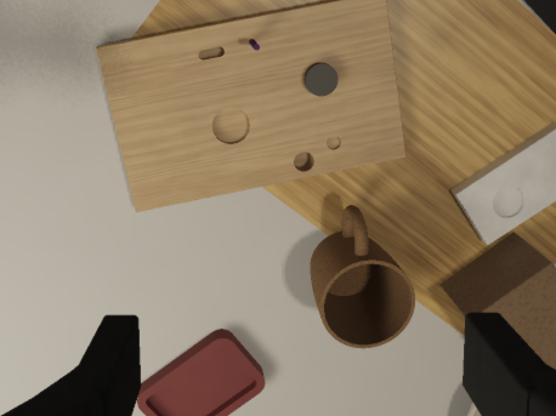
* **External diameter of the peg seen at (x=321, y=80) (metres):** 0.024
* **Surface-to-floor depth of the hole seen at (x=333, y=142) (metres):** 0.004
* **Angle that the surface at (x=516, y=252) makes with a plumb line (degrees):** 0
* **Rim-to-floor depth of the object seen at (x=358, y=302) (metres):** 0.067
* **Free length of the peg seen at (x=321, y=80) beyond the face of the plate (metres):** 0.008
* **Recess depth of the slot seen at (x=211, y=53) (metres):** 0.010
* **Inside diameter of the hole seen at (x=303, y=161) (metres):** 0.016
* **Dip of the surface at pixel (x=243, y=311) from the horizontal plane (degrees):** 0
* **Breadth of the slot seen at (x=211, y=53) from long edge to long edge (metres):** 0.007
